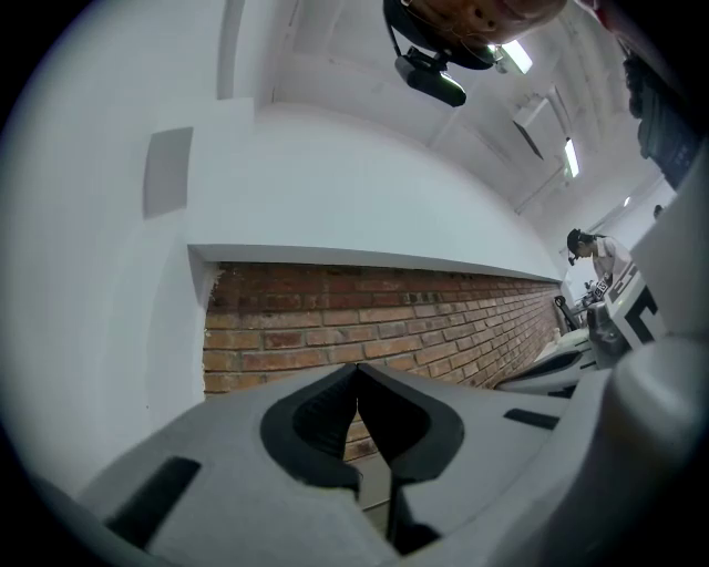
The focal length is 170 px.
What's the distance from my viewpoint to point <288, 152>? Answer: 0.592 metres
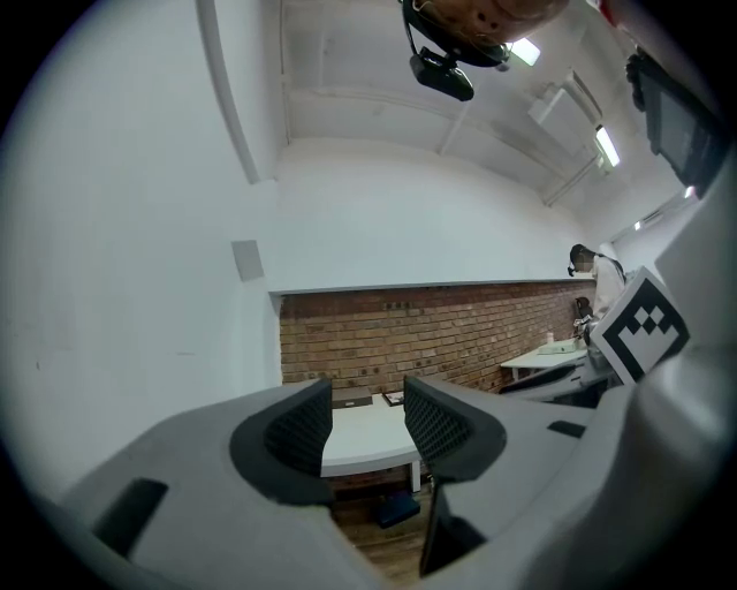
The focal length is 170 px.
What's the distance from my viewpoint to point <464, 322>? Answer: 1.244 metres
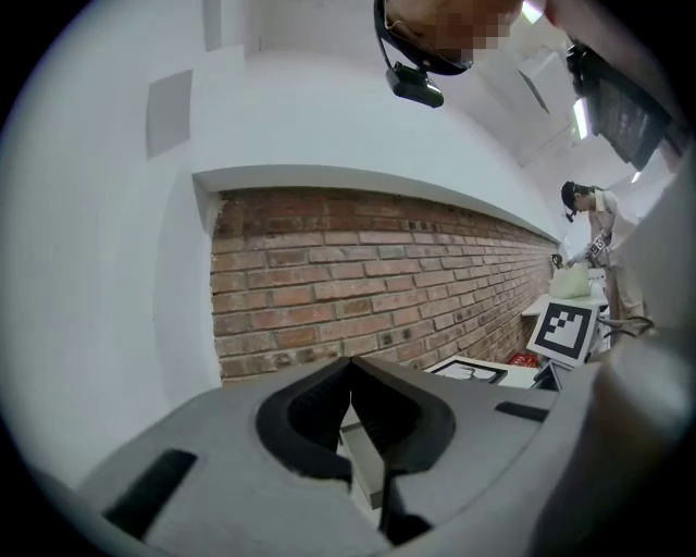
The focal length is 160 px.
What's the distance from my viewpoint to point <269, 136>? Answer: 0.372 metres
